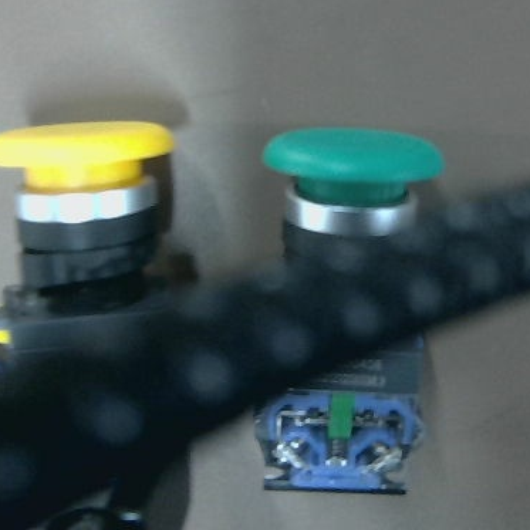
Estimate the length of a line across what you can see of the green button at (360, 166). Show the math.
Physical size ~ 3.9 cm
Endpoints: (270, 166), (442, 166)
Size in the image = 442 - 270 = 172 px
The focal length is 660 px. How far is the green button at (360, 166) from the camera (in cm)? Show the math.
Distance from the camera = focal length * physical size / size in the image = 660 * 3.9 / 172 = 15.0 cm
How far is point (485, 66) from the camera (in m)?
0.159
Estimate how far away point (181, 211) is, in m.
0.164
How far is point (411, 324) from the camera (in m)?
0.153
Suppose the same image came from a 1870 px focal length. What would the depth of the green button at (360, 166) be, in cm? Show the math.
Distance from the camera = focal length * physical size / size in the image = 1870 * 3.9 / 172 = 42.4 cm
